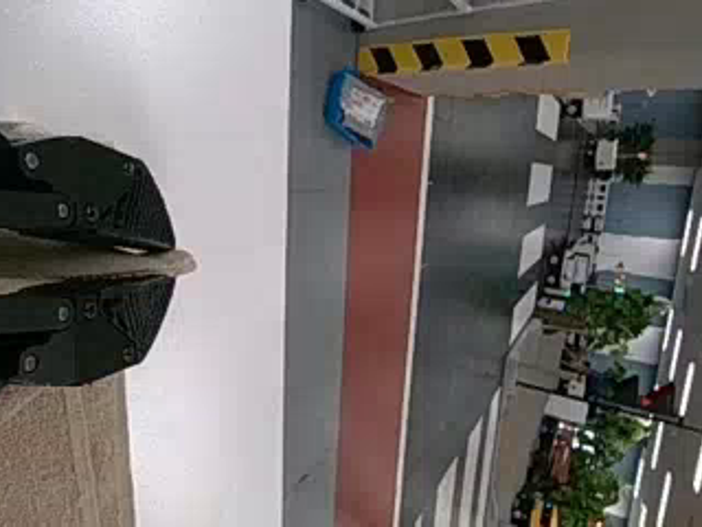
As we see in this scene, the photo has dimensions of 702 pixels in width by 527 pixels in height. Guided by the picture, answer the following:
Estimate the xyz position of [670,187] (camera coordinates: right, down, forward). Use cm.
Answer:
(860.6, -204.7, 1303.7)

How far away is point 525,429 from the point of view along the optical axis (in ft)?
28.335

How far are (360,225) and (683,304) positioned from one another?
37.952 ft

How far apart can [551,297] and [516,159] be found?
4.479 meters

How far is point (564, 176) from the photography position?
361.64 inches

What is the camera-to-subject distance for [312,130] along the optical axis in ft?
5.761

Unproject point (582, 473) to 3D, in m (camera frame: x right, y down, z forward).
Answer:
(4.812, 4.369, 10.024)

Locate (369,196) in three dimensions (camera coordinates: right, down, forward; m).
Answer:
(0.086, -0.316, 2.252)

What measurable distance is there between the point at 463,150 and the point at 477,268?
4.099 ft

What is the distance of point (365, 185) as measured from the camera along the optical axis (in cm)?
218.9

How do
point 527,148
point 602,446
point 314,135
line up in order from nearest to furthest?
point 314,135, point 527,148, point 602,446

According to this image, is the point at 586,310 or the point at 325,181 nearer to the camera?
the point at 325,181

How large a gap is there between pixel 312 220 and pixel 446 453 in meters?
3.262

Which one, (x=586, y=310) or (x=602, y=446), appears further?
(x=602, y=446)

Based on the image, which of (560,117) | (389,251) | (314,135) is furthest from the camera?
(560,117)

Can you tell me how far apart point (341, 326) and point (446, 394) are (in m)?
2.194

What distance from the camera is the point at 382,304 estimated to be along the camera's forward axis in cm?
257.8

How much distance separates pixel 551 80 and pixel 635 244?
1375.3 cm

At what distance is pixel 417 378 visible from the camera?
10.839 feet

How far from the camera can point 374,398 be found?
104.69 inches

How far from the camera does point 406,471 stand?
3.391 meters

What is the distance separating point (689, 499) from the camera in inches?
296.70

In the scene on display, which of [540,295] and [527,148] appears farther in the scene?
[540,295]
